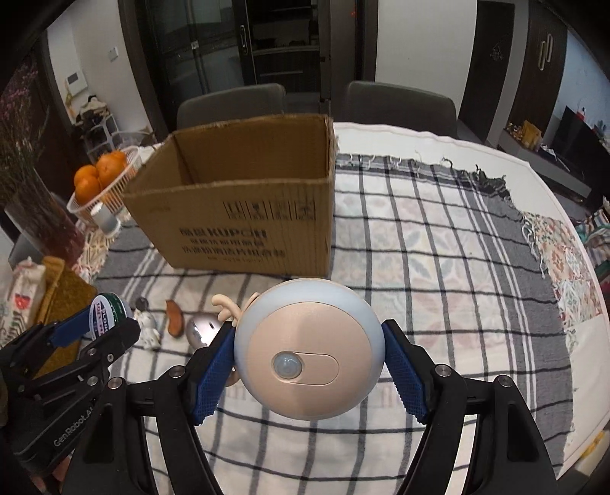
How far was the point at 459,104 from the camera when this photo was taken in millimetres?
1013

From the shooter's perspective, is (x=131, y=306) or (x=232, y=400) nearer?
(x=232, y=400)

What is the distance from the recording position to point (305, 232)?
8.79 inches

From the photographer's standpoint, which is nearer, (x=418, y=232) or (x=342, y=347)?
(x=342, y=347)

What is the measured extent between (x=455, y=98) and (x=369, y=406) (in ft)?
5.42

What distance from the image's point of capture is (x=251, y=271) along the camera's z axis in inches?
11.75

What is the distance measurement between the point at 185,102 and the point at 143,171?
0.53 meters

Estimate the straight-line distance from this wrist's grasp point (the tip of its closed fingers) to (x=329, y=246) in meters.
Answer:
0.13

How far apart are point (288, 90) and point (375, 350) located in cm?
350.0

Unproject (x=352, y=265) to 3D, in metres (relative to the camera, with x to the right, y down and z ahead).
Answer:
(0.058, 0.004, 0.307)

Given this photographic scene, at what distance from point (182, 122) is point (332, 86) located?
1.16 meters

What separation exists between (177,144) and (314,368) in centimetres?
35.4

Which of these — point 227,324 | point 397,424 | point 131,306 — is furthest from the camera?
point 131,306

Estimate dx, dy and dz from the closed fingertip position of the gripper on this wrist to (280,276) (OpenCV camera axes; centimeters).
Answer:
(-3.7, -1.8, 17.4)

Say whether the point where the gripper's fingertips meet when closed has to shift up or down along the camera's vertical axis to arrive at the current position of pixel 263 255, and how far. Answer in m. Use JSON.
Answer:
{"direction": "up", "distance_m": 0.044}

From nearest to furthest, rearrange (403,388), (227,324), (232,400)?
1. (403,388)
2. (227,324)
3. (232,400)

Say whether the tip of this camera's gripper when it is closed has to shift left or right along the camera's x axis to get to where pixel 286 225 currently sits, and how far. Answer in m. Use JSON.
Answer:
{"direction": "left", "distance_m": 0.022}

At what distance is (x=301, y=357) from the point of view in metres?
0.09

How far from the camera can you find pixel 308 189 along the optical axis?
17.8cm

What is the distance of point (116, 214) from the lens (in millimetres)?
413

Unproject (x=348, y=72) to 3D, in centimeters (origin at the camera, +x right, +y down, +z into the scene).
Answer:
(25.8, -124.1, 114.9)

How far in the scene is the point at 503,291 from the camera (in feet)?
0.88

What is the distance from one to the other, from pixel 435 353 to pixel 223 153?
38.8cm

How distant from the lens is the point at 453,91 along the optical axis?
950mm

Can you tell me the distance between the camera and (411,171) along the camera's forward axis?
42.5 cm

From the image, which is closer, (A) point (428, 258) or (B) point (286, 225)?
(B) point (286, 225)

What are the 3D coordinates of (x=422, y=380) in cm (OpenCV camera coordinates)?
(4.0, 4.2, 6.8)
